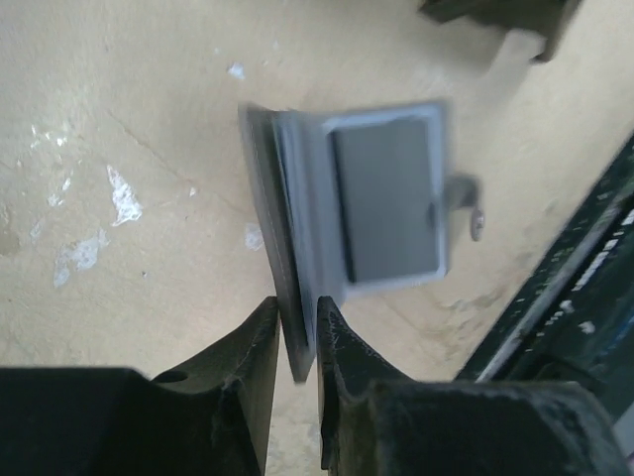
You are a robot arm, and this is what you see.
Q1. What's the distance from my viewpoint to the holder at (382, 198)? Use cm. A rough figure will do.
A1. The holder at (382, 198) sits about 22 centimetres away.

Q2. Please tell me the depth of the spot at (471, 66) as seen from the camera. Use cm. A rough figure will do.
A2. Depth: 21 centimetres.

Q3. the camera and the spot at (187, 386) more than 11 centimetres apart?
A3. No

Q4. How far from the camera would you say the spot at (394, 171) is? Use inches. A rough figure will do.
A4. I'd say 8 inches.

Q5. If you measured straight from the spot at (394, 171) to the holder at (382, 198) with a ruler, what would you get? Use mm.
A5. Just about 17 millimetres.

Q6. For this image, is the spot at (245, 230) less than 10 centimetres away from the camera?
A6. No

